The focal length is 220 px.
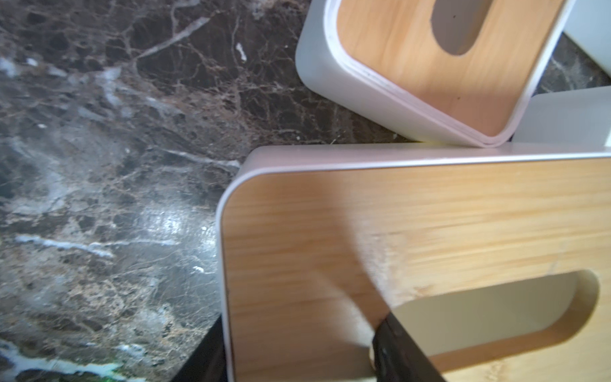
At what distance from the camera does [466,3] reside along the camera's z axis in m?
0.10

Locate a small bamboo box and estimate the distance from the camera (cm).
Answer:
[424,60], 10.5 cm

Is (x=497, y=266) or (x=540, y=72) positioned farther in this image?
(x=540, y=72)

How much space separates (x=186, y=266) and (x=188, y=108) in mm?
98

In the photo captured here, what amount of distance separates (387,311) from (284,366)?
0.123 ft

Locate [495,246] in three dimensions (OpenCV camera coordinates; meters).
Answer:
(0.068, 0.018, 0.081)

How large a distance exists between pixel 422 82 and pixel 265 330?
0.12m

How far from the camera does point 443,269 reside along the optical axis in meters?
0.08

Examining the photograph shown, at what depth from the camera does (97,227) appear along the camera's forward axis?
0.14 meters

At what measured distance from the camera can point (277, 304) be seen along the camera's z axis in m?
0.07

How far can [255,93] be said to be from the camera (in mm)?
141

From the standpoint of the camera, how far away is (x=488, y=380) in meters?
0.10

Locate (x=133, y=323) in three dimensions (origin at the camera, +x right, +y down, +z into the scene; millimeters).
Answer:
(-118, 85, 156)

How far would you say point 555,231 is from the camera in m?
0.09

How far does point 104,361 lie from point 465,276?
22.5 centimetres

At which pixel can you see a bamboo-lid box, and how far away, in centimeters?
(407, 227), 7.1 centimeters

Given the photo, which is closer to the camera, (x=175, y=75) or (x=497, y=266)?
(x=497, y=266)

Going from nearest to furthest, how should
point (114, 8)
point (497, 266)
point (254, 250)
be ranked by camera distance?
point (254, 250)
point (497, 266)
point (114, 8)

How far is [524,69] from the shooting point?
11.9cm
